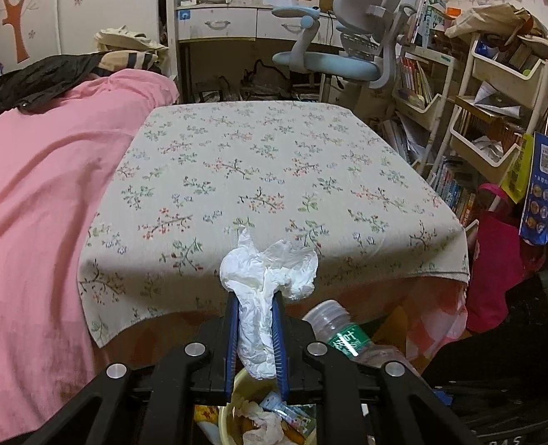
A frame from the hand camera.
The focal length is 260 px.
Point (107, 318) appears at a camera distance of 21.2 cm.
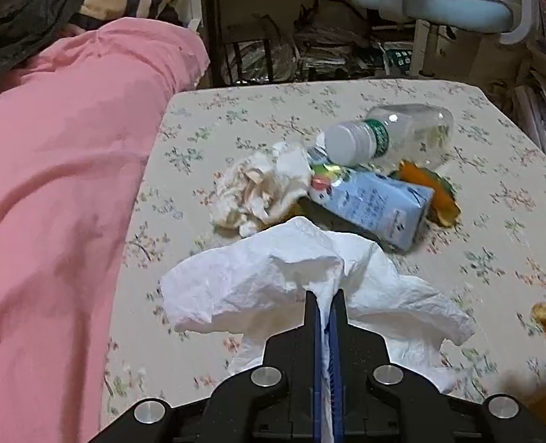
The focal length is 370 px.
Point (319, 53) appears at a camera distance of 151.5 cm.
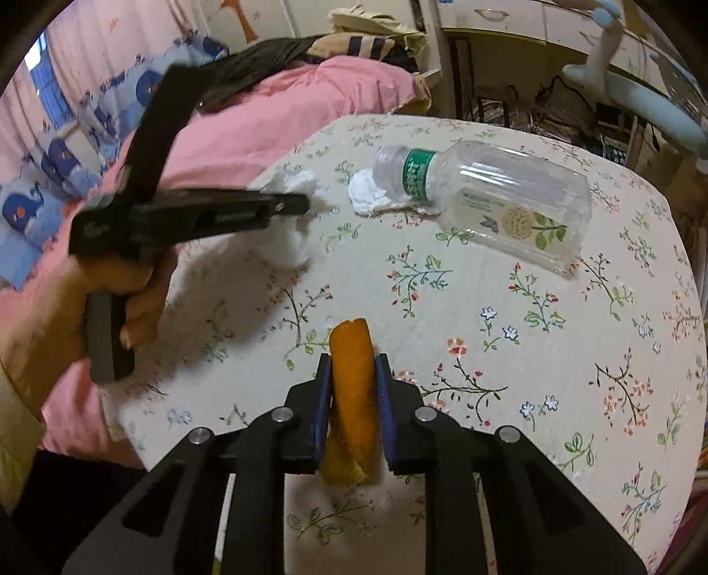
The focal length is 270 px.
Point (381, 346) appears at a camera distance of 14.8 cm.
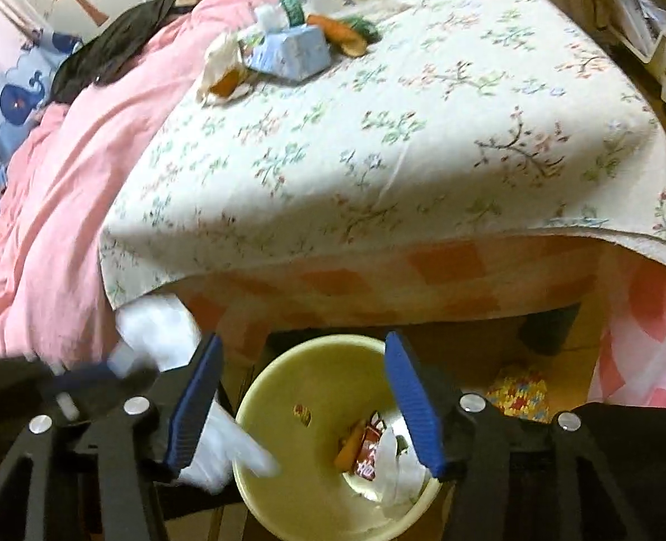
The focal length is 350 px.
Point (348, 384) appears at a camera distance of 43.9 cm.
